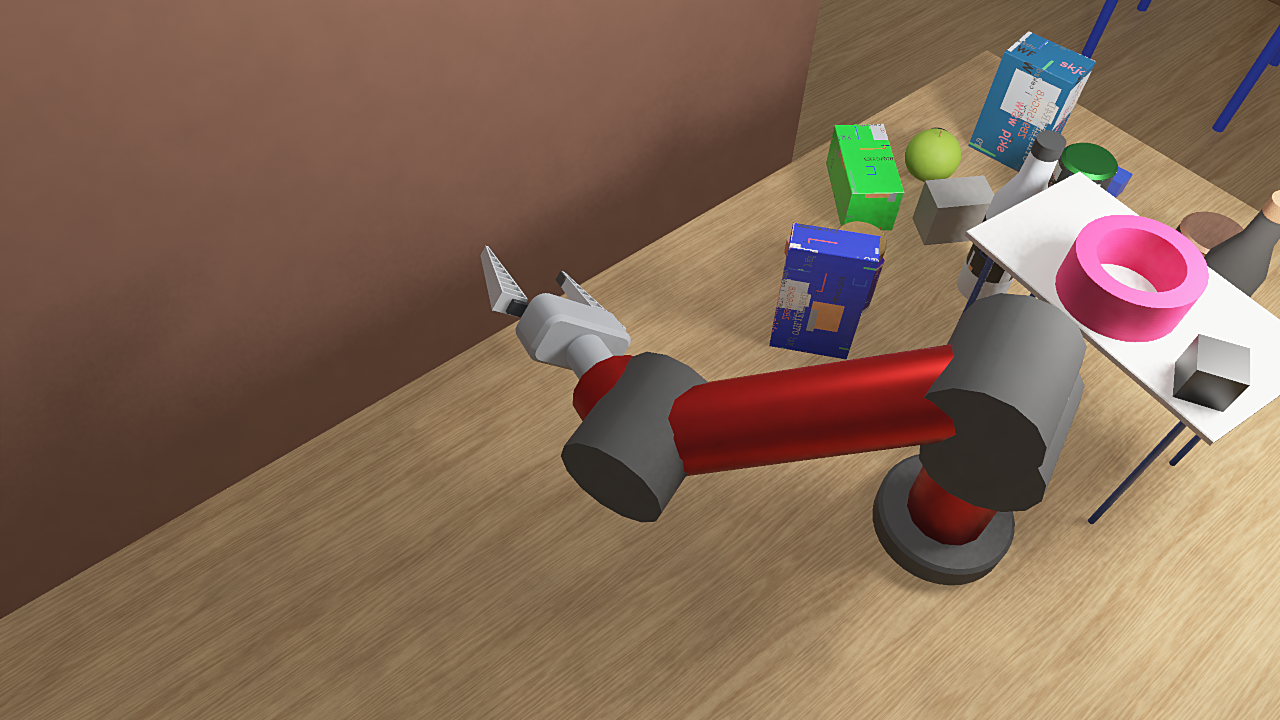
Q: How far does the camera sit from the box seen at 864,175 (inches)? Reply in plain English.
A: Close to 44.1 in.
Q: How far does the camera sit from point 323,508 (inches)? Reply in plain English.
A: Close to 36.2 in.
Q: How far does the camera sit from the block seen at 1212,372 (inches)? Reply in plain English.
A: Close to 28.0 in.
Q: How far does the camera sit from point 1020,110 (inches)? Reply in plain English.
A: Close to 45.8 in.
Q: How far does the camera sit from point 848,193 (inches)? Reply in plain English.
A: Close to 44.0 in.
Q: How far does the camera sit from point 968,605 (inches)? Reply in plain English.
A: Close to 33.8 in.
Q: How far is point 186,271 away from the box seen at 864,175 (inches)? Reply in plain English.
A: About 34.8 in.
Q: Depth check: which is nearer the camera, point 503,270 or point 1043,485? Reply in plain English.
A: Point 1043,485 is nearer.
